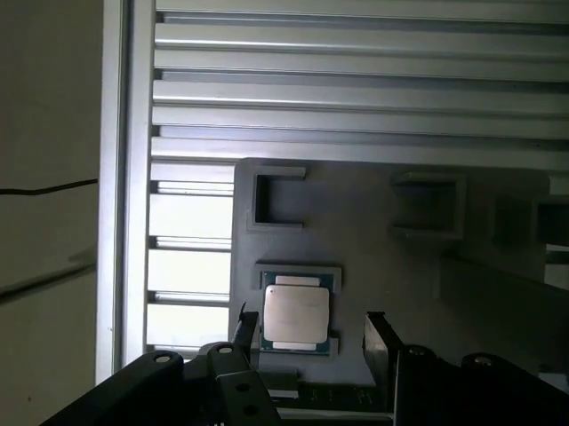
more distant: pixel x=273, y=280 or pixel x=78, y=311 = pixel x=78, y=311
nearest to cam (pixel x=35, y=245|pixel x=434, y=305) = pixel x=434, y=305
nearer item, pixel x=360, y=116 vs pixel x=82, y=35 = pixel x=360, y=116
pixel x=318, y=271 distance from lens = 23.0 cm
